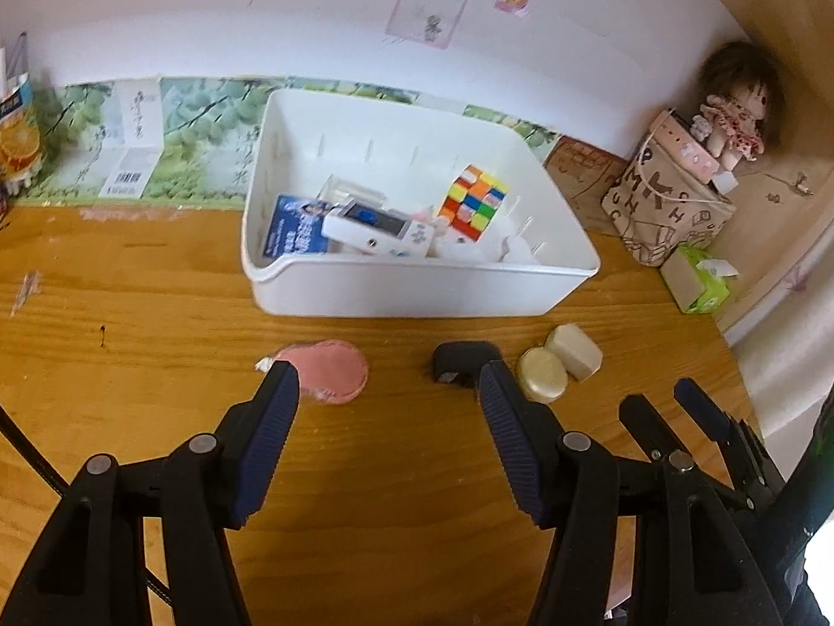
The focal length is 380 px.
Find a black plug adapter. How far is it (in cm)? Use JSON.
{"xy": [460, 363], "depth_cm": 28.6}
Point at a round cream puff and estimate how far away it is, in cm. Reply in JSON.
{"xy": [542, 384], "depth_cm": 29.8}
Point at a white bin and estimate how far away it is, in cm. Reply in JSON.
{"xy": [420, 285], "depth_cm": 28.1}
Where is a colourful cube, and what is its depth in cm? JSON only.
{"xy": [474, 200], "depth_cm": 38.1}
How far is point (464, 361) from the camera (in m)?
0.29
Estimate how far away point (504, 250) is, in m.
0.41
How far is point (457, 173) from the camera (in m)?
0.49
